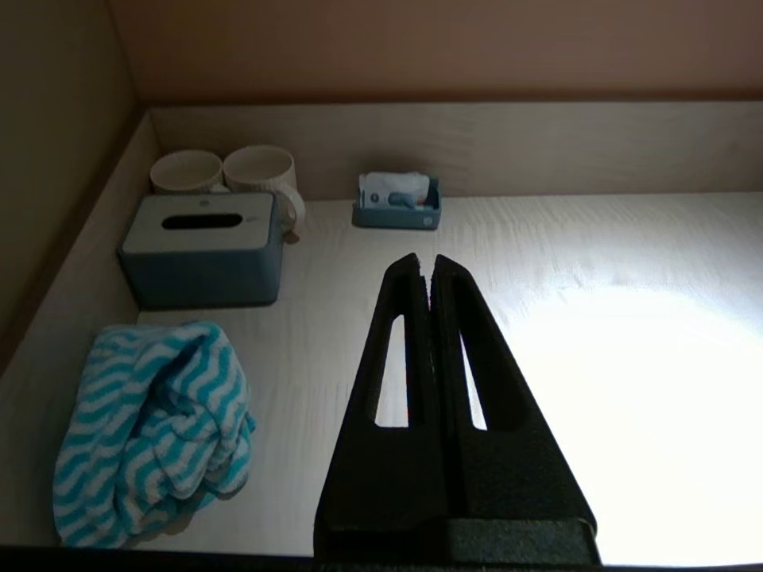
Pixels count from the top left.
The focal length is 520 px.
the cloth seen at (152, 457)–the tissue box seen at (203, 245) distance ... 9.2in
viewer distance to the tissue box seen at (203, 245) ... 21.3in
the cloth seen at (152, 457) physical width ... 5.8in
